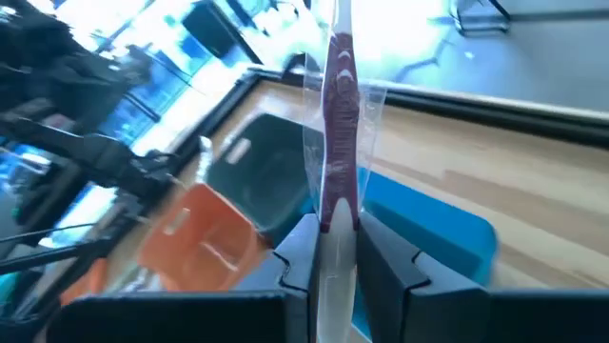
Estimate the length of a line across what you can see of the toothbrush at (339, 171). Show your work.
Physical size: about 1.0 cm
Endpoints: (323, 171), (355, 171)
Size in the image = 355 - 323 = 32 px
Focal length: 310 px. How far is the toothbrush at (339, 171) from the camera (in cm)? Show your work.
Depth = focal length * physical size / size in the image = 310 * 1.0 / 32 = 9.7 cm
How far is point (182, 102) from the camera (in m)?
3.40
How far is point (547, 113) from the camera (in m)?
0.32
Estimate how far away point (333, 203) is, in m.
0.10
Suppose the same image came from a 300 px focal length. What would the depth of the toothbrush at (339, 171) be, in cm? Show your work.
Depth = focal length * physical size / size in the image = 300 * 1.0 / 32 = 9.4 cm
